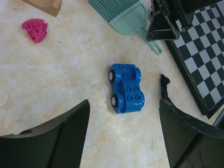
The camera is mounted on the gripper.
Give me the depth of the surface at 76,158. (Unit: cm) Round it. 11 cm.
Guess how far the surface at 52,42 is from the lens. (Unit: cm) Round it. 28 cm.
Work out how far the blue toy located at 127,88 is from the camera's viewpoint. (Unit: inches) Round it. 10 in.
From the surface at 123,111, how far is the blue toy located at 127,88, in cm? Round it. 4 cm.
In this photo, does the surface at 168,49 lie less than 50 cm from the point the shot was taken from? Yep.
